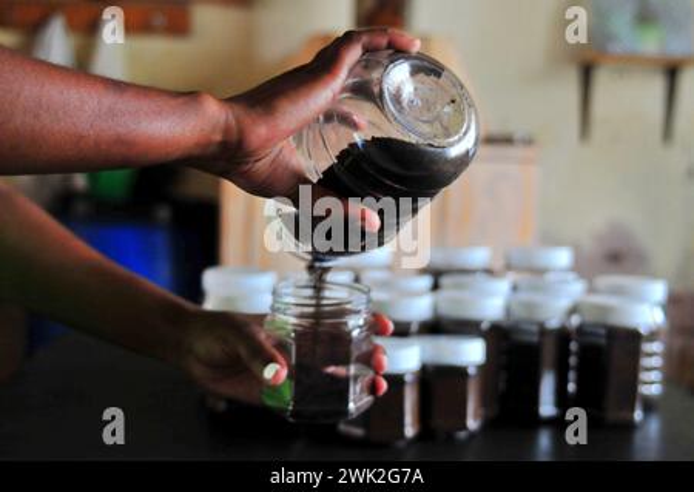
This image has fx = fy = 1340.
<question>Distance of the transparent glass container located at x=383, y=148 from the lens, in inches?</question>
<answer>35</answer>
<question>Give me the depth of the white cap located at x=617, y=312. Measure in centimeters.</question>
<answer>115</answer>
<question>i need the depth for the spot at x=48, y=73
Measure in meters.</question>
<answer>0.77</answer>
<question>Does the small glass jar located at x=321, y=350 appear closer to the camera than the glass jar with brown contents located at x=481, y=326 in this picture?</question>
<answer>Yes.</answer>
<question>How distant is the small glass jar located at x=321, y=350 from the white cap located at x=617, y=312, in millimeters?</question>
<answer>293</answer>
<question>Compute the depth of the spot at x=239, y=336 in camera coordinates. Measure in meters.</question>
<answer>1.04</answer>
